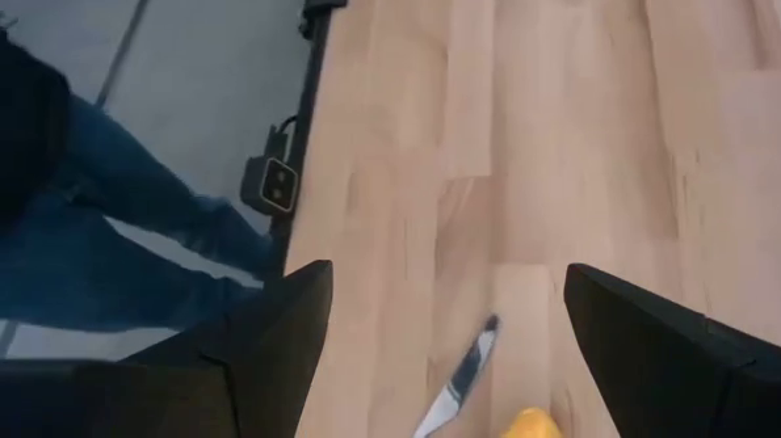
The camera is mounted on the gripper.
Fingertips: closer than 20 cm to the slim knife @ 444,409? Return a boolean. false
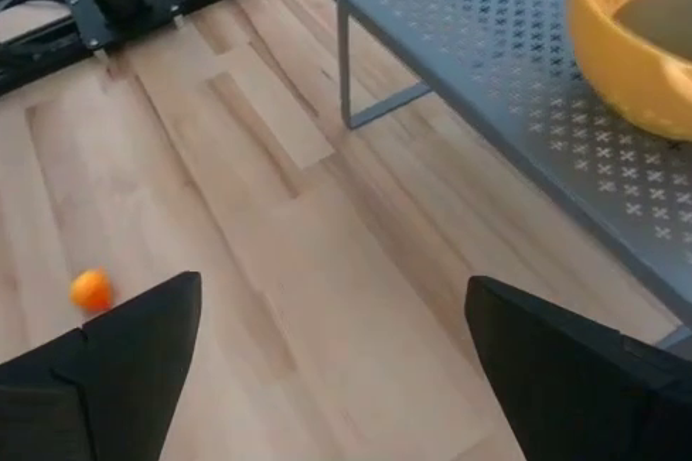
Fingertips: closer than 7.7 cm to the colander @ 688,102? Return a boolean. false
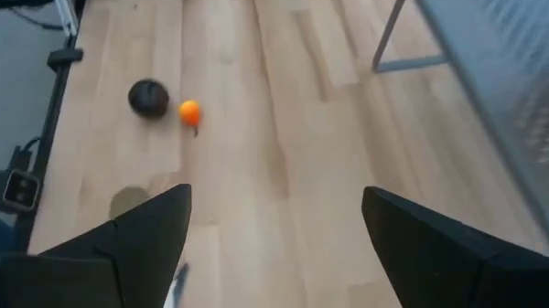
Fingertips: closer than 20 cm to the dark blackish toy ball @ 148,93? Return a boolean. false
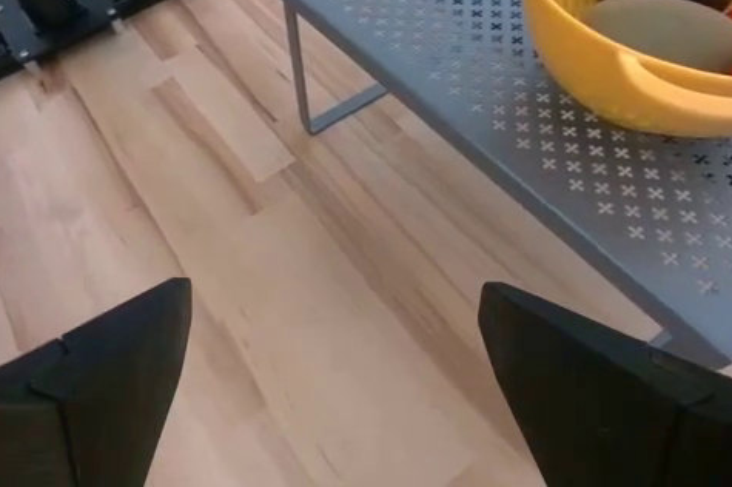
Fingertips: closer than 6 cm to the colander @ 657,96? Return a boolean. false
